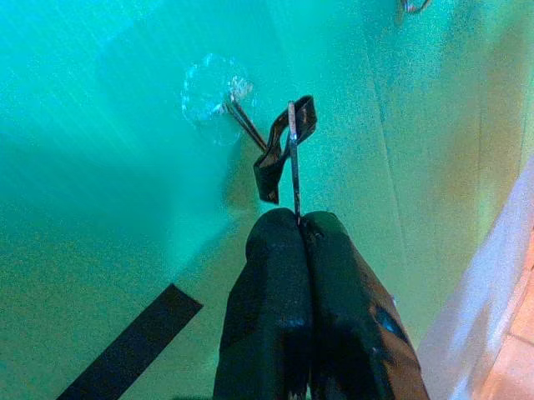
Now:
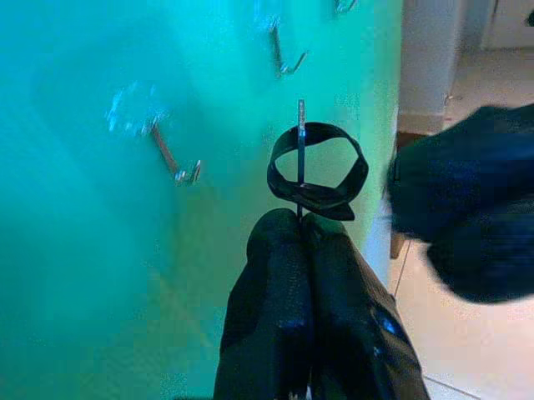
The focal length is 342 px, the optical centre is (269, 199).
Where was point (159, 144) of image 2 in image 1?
moved
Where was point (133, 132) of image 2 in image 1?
moved
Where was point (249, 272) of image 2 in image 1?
on the gripper
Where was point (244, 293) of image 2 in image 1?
on the gripper
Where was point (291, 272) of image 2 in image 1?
on the gripper
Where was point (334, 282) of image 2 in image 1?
on the gripper
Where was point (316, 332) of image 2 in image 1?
on the gripper
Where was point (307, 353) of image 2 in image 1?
on the gripper
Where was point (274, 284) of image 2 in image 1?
on the gripper
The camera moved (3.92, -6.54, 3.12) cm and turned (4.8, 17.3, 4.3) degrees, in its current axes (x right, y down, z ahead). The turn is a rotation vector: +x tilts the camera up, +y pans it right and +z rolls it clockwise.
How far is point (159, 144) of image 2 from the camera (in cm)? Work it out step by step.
Same point in image 1: it moved, so can't triangulate
Depth by eye ~ 10.4 cm
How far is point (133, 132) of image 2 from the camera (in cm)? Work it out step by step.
Same point in image 1: it moved, so can't triangulate
Depth by eye ~ 9.8 cm
